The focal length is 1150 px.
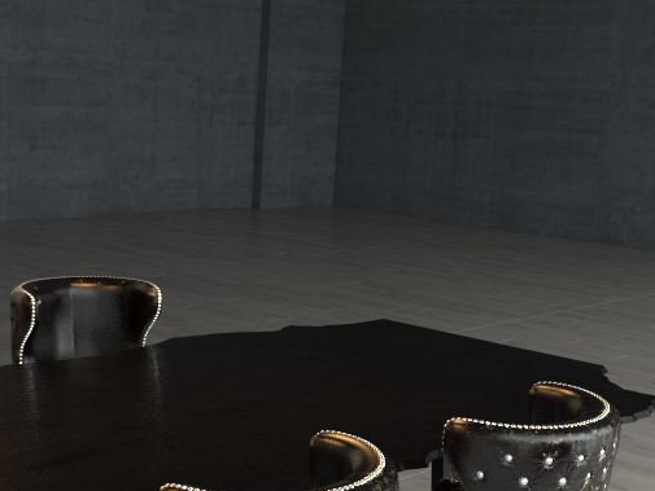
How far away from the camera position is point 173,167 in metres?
15.9

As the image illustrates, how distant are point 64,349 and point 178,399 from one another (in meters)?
0.81

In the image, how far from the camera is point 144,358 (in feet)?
11.2

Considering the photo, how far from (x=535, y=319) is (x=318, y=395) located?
6642 millimetres

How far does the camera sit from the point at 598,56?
1512cm

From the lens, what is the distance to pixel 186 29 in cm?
1572

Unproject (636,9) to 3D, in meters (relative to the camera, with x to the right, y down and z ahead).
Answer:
(3.88, -2.97, 14.75)

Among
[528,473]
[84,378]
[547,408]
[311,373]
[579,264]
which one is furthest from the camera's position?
[579,264]

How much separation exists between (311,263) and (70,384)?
880 centimetres

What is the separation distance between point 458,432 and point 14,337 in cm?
166

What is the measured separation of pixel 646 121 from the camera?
580 inches

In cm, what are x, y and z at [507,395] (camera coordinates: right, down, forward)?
(51, 43, 327)

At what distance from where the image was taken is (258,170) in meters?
17.0

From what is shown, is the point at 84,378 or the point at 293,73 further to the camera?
the point at 293,73

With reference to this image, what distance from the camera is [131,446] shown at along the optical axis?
2.58 meters

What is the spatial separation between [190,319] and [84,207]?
641 centimetres

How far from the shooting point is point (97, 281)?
3.75 metres

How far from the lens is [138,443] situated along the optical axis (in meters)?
2.61

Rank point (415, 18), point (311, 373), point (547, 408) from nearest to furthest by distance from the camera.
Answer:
1. point (547, 408)
2. point (311, 373)
3. point (415, 18)

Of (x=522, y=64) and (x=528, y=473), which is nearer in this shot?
(x=528, y=473)

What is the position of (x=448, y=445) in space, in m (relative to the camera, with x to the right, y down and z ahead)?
(0.25, 0.41, 2.37)

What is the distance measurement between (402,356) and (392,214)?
13759 millimetres

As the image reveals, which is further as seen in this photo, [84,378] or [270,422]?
[84,378]
